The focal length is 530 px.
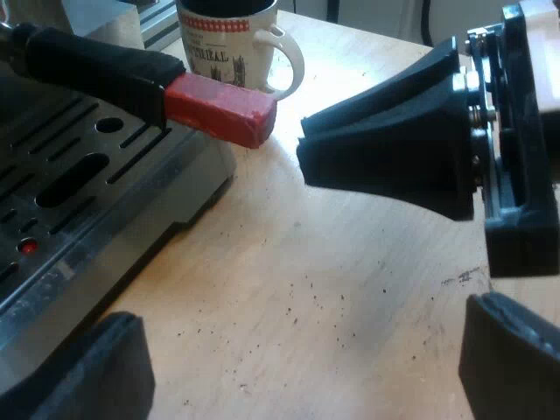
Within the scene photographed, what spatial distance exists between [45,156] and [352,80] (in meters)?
0.310

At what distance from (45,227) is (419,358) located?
0.230 meters

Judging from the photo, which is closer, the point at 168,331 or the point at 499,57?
the point at 499,57

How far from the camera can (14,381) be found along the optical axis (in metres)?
0.271

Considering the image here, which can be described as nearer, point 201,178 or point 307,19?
point 201,178

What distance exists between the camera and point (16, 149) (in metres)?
0.349

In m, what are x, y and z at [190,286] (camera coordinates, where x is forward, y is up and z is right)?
(0.346, -0.041, -0.063)

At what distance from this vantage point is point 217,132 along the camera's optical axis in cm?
23.3

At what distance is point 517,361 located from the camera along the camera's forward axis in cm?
9.4

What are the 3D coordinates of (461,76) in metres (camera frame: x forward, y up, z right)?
(0.192, 0.053, 0.063)

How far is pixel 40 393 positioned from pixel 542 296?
1.108 ft

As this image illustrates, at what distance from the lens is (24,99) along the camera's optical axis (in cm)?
37.2

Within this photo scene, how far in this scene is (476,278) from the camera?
1.178 ft

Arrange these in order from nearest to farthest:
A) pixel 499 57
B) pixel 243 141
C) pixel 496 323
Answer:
pixel 496 323
pixel 499 57
pixel 243 141

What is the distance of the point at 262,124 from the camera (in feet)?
0.746

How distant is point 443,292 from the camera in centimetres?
35.0

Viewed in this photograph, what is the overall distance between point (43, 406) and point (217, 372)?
23.2cm

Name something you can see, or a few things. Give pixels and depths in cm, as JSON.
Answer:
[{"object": "white mug", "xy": [241, 44], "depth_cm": 41.8}, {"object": "pale wooden table", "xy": [350, 263], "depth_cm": 36.5}, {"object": "espresso machine", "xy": [106, 235], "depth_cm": 31.1}]
